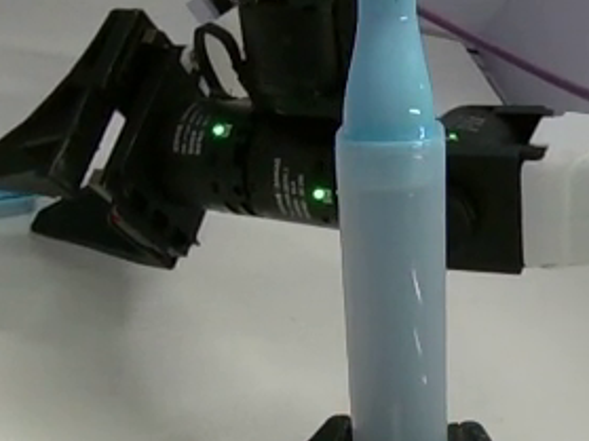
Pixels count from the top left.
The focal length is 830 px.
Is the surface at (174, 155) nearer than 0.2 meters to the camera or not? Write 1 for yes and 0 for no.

0

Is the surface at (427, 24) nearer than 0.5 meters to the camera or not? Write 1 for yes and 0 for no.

0

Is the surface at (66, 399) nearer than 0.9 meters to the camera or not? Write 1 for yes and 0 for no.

1

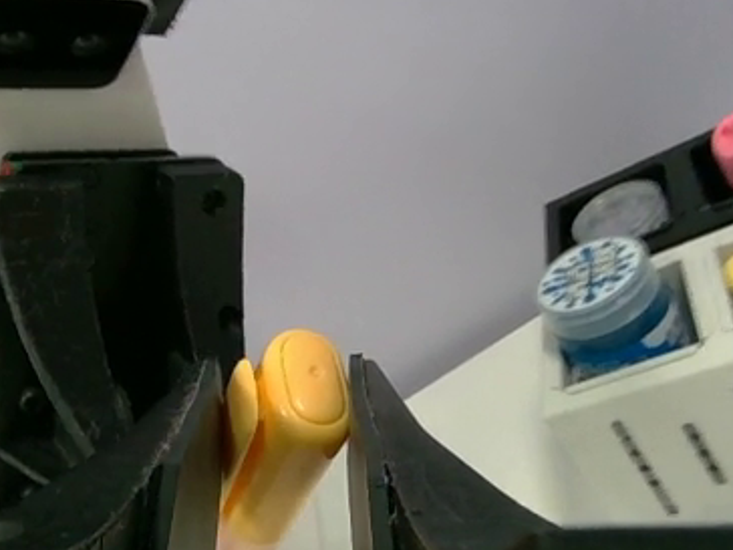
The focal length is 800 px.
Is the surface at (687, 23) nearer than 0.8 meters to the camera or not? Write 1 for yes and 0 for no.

1

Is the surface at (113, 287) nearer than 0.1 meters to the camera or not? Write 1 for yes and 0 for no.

0

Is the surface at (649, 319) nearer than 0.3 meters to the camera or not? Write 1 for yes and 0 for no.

0

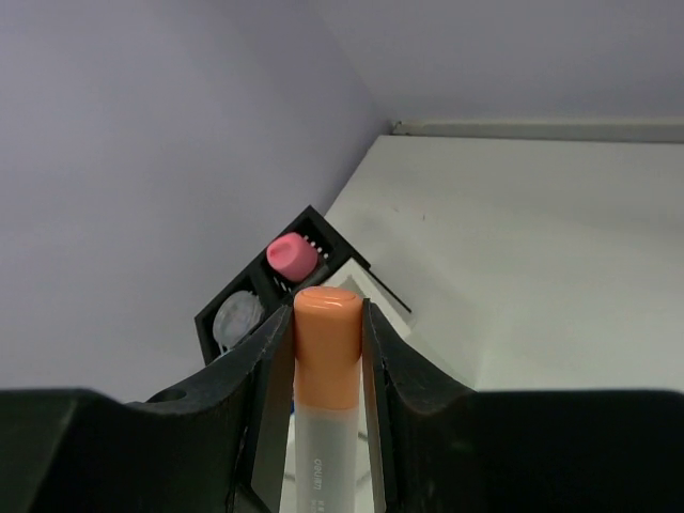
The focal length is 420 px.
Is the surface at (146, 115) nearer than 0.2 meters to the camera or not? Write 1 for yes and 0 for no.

0

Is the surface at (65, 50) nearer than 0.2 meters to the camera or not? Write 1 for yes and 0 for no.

0

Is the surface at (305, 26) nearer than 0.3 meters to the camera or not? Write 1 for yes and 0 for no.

0

